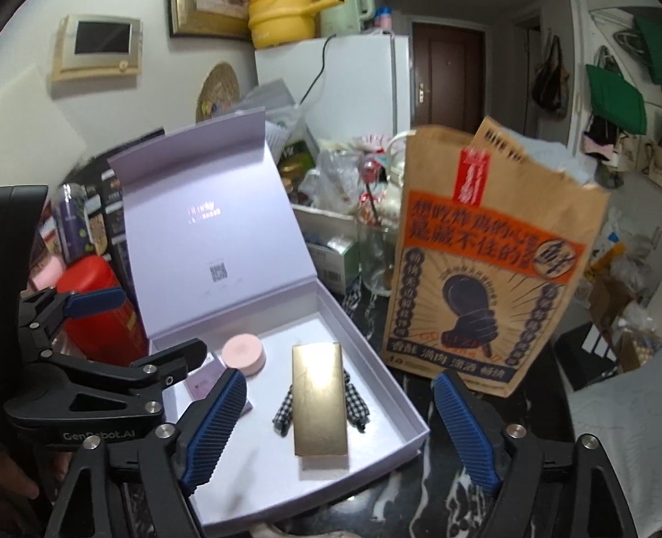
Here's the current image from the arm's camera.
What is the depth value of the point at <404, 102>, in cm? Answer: 78.6 cm
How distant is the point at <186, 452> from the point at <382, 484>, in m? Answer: 0.209 m
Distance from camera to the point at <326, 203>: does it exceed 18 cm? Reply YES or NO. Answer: YES
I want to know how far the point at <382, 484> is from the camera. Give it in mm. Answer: 195 mm
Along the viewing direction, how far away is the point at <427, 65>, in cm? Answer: 270.9 cm
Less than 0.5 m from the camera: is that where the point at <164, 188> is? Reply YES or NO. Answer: YES
